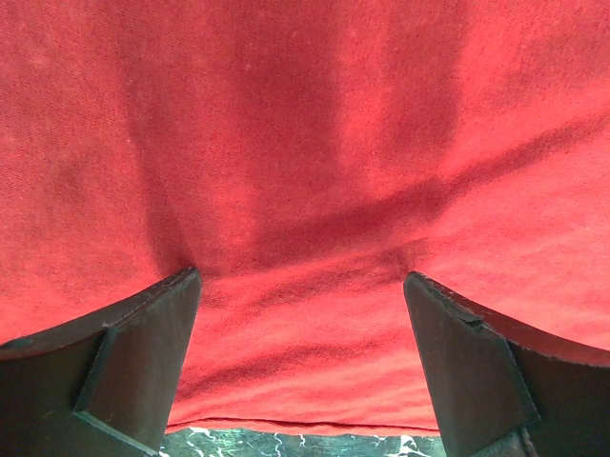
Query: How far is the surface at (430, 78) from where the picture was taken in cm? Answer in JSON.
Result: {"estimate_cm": 11.4}
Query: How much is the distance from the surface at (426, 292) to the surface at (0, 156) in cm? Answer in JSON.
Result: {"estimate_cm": 14.8}
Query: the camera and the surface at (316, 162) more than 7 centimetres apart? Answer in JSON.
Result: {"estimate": true}
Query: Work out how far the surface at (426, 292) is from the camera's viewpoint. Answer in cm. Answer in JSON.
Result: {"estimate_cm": 12.6}
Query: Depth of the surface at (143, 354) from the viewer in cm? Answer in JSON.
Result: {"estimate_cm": 9.8}
